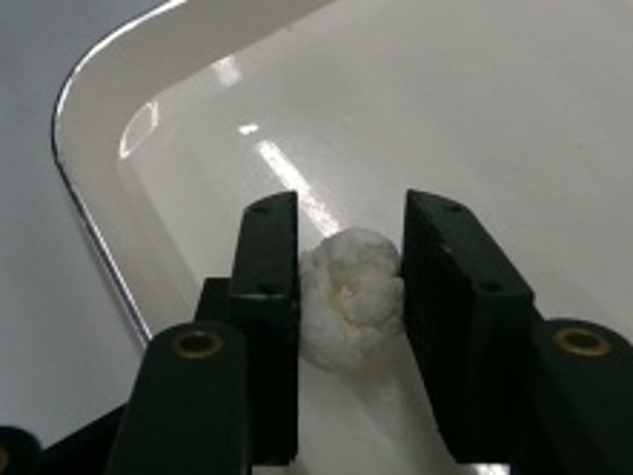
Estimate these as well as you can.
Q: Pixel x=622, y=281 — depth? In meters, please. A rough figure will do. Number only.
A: 0.12
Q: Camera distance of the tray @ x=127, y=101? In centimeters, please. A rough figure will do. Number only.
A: 14
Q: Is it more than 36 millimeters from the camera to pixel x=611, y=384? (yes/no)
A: Yes
